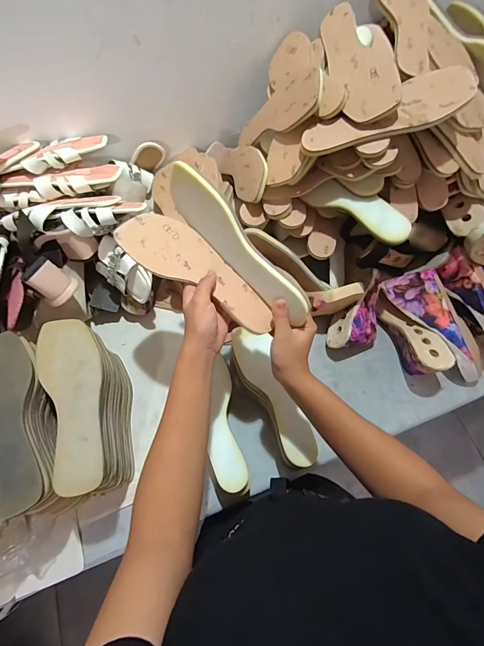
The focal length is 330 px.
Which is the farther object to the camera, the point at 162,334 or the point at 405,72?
the point at 162,334

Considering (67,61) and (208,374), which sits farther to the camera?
(67,61)

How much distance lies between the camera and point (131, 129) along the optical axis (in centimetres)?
66.2

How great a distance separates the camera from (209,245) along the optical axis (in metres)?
0.44

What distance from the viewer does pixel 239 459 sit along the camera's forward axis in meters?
0.51

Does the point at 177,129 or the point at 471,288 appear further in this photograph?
the point at 177,129

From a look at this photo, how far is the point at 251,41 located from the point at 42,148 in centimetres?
43.0

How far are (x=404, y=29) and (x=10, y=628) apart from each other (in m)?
1.77

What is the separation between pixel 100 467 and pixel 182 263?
0.916 ft

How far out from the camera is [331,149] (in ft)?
1.63

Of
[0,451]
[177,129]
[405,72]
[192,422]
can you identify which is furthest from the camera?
[177,129]

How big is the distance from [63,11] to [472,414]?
175.6 centimetres

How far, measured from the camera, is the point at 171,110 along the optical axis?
0.65 meters

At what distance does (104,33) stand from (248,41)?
0.25 meters

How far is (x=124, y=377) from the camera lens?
0.60 metres

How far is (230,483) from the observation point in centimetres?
48.4

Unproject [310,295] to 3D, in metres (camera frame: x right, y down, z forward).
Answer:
(0.129, -0.052, 0.613)

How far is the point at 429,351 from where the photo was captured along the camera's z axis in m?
0.58

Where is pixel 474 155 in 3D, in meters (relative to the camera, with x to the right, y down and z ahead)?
(0.378, -0.272, 0.532)

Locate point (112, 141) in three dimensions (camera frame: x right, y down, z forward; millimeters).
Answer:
(-261, -366, 662)

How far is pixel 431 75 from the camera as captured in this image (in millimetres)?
486

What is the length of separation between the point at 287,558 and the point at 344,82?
26.36 inches

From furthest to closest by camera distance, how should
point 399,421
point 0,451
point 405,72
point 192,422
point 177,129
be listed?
point 177,129
point 399,421
point 405,72
point 0,451
point 192,422
